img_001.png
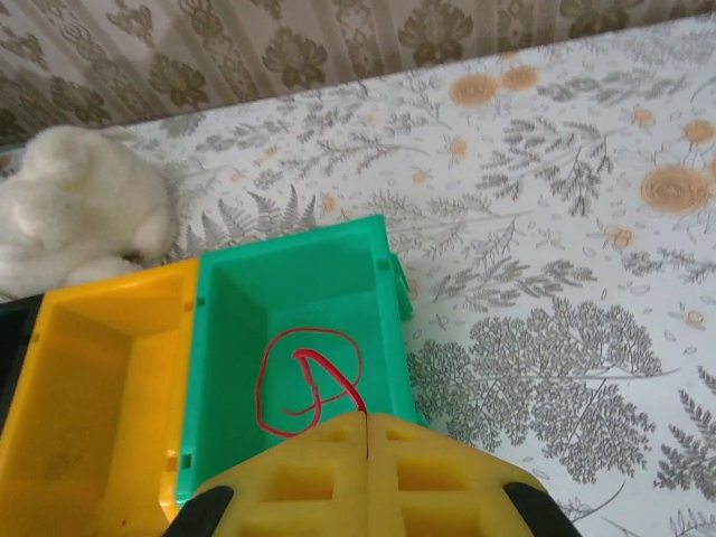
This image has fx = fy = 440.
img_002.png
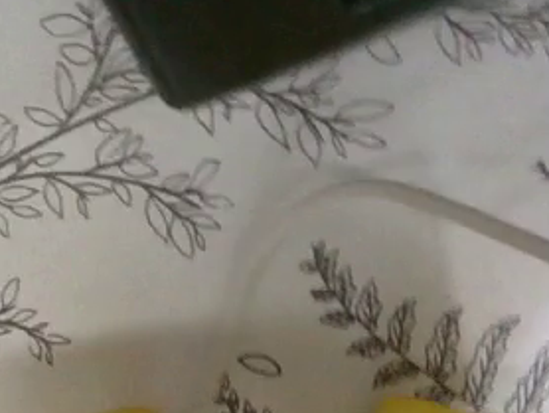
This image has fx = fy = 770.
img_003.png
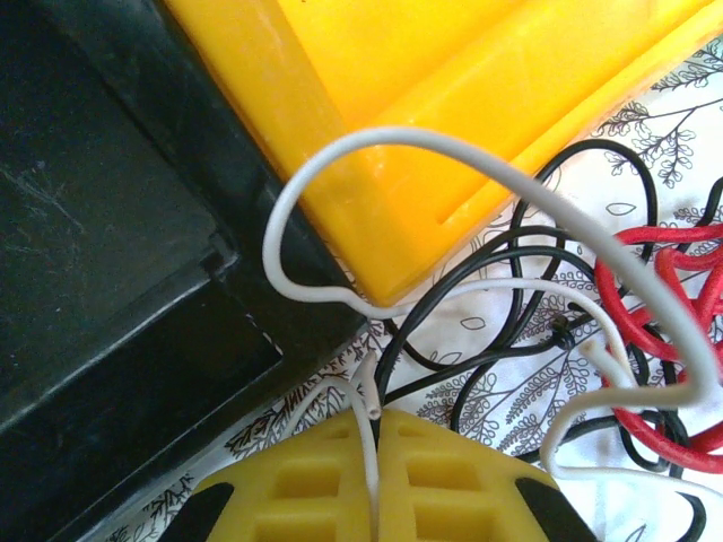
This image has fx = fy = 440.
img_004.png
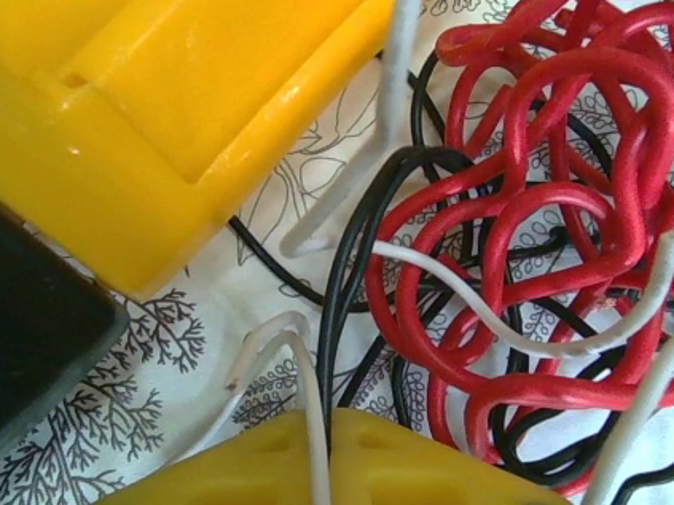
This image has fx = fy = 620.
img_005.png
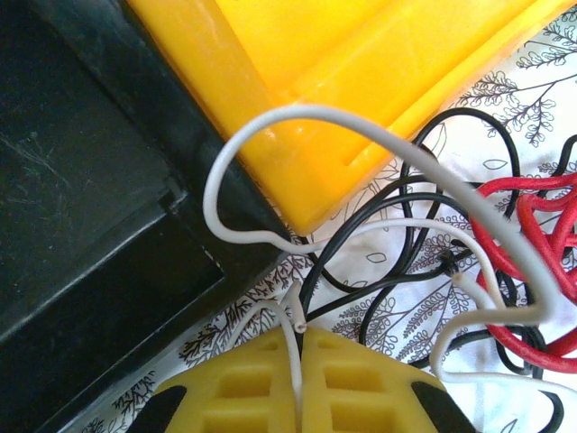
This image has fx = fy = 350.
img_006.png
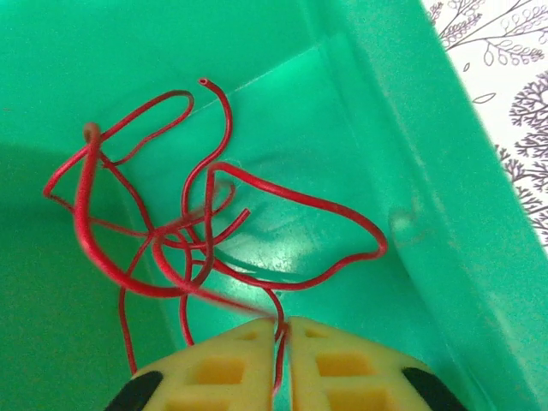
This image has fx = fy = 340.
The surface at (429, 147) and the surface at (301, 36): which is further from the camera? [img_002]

the surface at (429, 147)

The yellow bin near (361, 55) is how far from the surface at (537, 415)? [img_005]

around 9.6 centimetres

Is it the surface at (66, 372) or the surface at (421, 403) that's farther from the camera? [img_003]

the surface at (421, 403)

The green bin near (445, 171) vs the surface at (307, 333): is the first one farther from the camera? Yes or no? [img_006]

no

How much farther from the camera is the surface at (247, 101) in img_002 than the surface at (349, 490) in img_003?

2.7 centimetres

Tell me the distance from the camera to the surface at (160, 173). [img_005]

around 11.0 centimetres

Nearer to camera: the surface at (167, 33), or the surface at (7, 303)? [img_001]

the surface at (7, 303)

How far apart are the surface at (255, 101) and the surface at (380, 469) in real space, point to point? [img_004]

around 4.7 centimetres

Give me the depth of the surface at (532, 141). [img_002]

around 9.1 centimetres

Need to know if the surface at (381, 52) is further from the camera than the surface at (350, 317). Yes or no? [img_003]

yes

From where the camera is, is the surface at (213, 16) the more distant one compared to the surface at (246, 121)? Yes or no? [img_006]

no

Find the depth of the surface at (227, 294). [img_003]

around 6.2 centimetres

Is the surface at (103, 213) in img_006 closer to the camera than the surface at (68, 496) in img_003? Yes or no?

no

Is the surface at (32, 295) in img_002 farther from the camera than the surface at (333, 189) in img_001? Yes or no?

no

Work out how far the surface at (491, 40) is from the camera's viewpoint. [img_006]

around 10.8 centimetres

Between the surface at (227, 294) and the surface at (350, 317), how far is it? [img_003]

around 2.0 centimetres

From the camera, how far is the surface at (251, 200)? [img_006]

around 12.6 centimetres

